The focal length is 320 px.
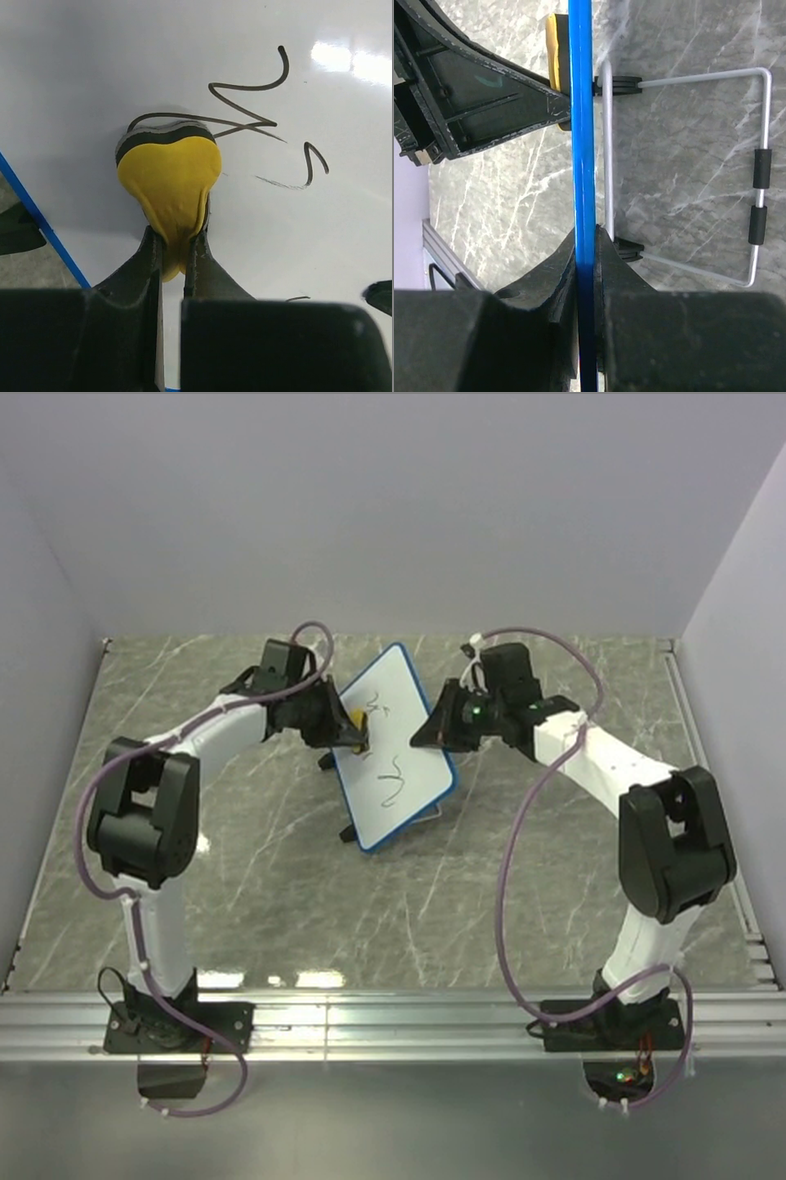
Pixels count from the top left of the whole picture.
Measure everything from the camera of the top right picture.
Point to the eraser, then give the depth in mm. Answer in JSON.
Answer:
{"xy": [555, 50], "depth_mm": 194}

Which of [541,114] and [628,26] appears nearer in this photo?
[541,114]

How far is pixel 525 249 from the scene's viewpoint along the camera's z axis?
454mm

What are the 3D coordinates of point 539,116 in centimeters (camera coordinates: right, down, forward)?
(-3.3, -5.2, 21.0)

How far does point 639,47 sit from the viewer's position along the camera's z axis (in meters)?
0.266

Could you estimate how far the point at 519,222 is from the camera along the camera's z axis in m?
0.451

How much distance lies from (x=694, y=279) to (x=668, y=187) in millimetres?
80

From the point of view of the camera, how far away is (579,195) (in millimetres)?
99

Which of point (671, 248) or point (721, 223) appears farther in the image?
point (671, 248)

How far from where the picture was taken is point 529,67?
0.376m

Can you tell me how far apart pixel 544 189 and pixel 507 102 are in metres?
0.202

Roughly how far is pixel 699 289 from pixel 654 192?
0.291 ft

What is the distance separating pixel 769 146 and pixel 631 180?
121 mm

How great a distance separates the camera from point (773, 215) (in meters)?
0.213

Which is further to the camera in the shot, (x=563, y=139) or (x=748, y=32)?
(x=563, y=139)

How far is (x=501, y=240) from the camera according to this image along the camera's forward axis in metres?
0.502

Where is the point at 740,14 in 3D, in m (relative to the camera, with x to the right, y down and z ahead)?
(0.099, -0.120, 0.206)

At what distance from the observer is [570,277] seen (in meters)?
0.088
